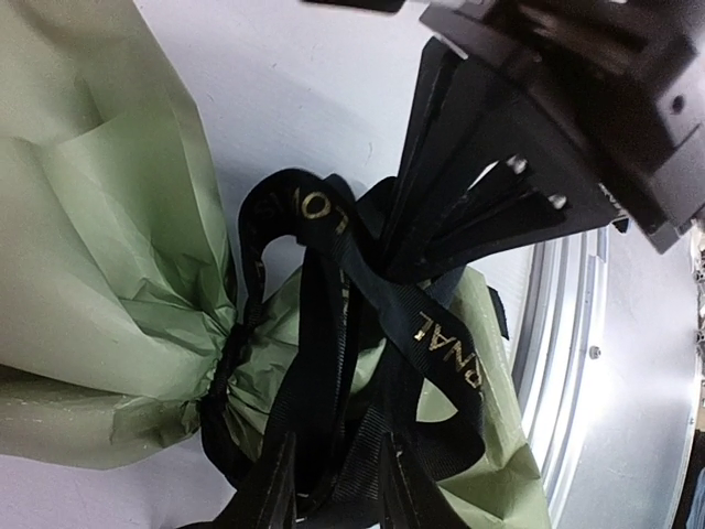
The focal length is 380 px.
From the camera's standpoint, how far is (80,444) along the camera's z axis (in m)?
0.09

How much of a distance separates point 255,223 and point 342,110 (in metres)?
0.11

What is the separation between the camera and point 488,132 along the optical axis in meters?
0.08

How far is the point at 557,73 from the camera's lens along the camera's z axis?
63 millimetres

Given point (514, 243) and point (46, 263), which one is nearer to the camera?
point (46, 263)

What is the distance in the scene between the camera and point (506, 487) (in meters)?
0.12

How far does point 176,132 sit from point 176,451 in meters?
0.13

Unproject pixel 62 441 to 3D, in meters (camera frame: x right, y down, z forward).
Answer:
(-0.085, 0.055, 0.082)

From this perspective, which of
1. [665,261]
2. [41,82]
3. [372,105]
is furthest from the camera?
[665,261]

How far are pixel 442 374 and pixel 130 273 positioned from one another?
11.7cm

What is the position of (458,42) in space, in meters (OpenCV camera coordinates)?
(0.028, -0.053, 0.079)

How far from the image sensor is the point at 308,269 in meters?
0.12

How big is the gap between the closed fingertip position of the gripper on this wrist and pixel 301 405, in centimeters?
1.8

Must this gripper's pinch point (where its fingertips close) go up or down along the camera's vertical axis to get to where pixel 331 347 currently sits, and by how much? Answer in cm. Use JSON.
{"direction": "up", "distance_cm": 2.5}

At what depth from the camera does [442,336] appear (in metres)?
0.13

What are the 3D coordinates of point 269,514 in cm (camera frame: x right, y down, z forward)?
(-1.5, 5.2, 6.3)

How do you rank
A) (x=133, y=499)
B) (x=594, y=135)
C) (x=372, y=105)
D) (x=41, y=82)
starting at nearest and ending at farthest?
(x=594, y=135), (x=41, y=82), (x=133, y=499), (x=372, y=105)

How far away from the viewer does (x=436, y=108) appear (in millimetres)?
98

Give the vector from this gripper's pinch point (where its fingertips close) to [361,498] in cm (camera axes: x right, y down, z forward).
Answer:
(0.5, 1.9, 0.2)

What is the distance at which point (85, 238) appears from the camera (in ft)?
0.36

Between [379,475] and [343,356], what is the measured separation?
37 millimetres

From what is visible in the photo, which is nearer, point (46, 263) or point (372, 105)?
point (46, 263)

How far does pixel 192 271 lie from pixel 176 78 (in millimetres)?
77

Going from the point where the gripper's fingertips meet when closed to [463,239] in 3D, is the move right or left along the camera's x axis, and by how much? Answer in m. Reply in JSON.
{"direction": "right", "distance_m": 0.039}

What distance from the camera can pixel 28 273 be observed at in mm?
67

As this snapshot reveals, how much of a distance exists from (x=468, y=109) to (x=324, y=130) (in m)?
0.13

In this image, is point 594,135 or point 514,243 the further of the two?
point 514,243
